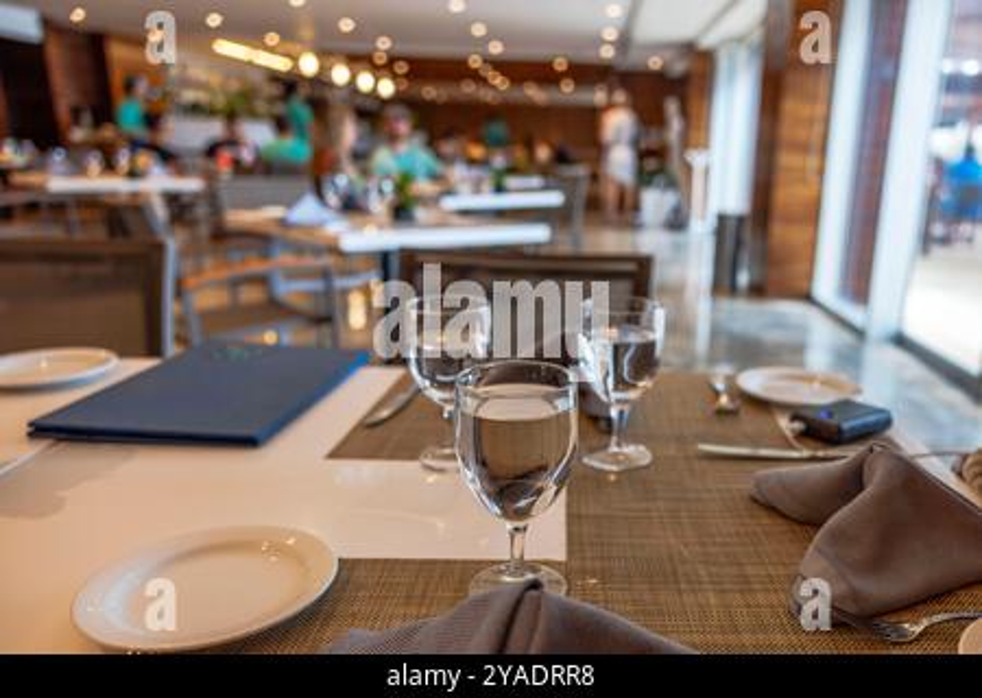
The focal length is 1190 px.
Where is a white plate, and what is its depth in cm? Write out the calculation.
Location: (206, 590)
Opposite edges: (73, 618), (337, 559)
Size in pixels = √((337 - 73)² + (618 - 559)²) = 271 px
Physical size ≈ 18.0 cm
Distance = focal length × physical size / size in pixels = 1190 × 18.0 / 271 = 79.0 cm
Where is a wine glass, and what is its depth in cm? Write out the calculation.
Location: (516, 452)
Opposite edges: (516, 360), (518, 581)
Size in pixels = √((518 - 516)² + (581 - 360)²) = 221 px
Physical size ≈ 14.1 cm
Distance = focal length × physical size / size in pixels = 1190 × 14.1 / 221 = 75.9 cm
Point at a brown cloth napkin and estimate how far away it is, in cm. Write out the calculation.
Location: (516, 631)
Opposite edges: (328, 648), (686, 648)
Size in pixels = 686 - 328 = 358 px
Physical size ≈ 18.6 cm
Distance = focal length × physical size / size in pixels = 1190 × 18.6 / 358 = 61.8 cm
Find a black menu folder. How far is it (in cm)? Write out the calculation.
Location: (208, 395)
Opposite edges: (29, 426), (365, 360)
Size in pixels = √((365 - 29)² + (426 - 360)²) = 342 px
Physical size ≈ 33.4 cm
Distance = focal length × physical size / size in pixels = 1190 × 33.4 / 342 = 116.2 cm
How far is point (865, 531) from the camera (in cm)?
81.4
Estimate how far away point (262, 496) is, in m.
0.960
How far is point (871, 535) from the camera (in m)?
0.812
